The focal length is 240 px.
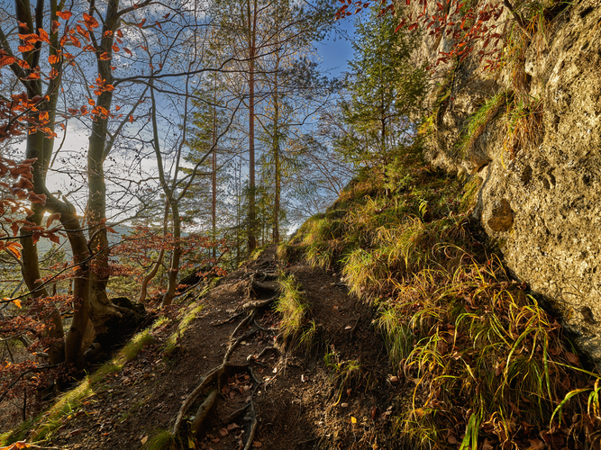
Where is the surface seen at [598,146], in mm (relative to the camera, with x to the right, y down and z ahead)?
(2507, -664, 2121)

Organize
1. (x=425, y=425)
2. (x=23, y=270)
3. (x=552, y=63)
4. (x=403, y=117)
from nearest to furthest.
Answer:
(x=425, y=425)
(x=552, y=63)
(x=23, y=270)
(x=403, y=117)

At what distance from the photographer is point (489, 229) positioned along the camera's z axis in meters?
3.21

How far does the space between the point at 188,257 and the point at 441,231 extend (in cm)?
603

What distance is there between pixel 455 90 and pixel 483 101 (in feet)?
2.12

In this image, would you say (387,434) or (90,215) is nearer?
(387,434)

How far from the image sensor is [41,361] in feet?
17.3

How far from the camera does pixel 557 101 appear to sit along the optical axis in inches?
96.1

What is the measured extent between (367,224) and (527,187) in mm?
2437

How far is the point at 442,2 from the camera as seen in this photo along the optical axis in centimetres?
536

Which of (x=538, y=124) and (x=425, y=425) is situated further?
(x=538, y=124)

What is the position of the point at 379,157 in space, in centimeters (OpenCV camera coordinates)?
(175, -152, 537)

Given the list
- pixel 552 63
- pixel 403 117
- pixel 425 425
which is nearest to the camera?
pixel 425 425

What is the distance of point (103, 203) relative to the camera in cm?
480

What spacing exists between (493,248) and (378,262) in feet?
4.59

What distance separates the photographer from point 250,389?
3.08 meters

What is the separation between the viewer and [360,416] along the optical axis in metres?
2.40

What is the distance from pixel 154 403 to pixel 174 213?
3.82 m

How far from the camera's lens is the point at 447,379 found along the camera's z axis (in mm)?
2268

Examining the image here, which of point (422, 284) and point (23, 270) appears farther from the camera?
point (23, 270)

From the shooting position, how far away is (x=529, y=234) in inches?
107

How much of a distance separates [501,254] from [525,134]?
1401 mm

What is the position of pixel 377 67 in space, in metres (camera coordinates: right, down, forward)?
(1.54, -3.20, 4.88)
